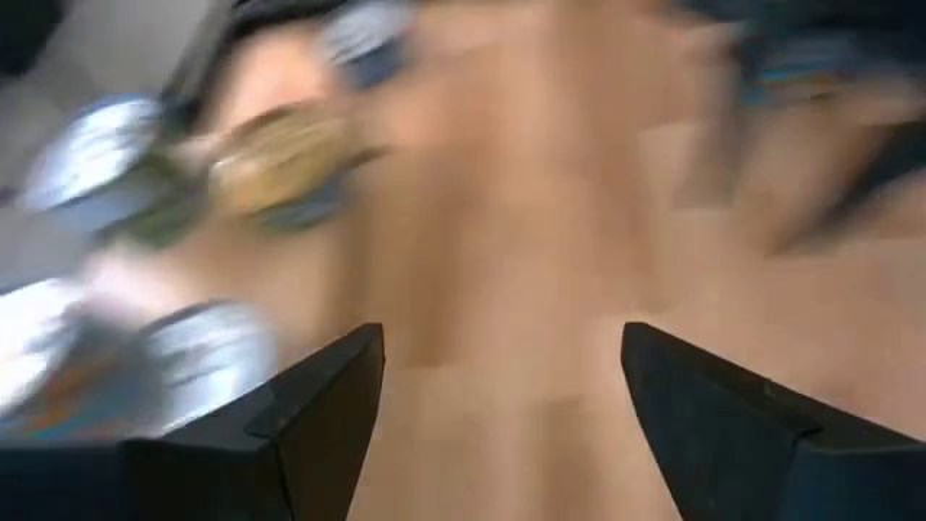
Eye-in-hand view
If a tool sits on the right side of the silver lid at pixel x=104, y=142 in the camera's view and pushes it sideways, will the silver lid move away from the gripper?
(A) yes
(B) no
A
Scanning the photo from its right edge to its left, does the centre come after or before the silver-lidded tuna tin at pixel x=110, y=183?
(A) after
(B) before
B
Would the silver lid be on the right or left hand side of a person facing the camera head-on?
(A) left
(B) right
B
